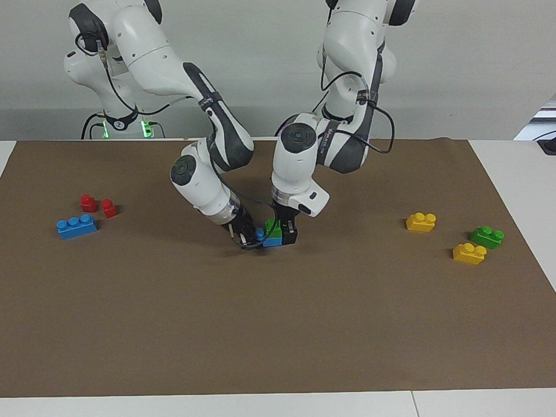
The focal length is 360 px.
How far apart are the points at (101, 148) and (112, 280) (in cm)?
50.0
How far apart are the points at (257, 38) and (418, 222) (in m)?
1.093
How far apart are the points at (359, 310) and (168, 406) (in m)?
0.505
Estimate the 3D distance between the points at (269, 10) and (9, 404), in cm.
159.4
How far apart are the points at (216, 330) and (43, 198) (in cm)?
66.6
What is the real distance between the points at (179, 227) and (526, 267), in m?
0.970
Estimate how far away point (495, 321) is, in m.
0.887
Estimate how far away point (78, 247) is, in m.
0.987
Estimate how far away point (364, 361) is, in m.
0.826
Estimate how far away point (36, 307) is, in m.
0.886
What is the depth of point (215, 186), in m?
0.781
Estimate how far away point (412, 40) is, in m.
1.646
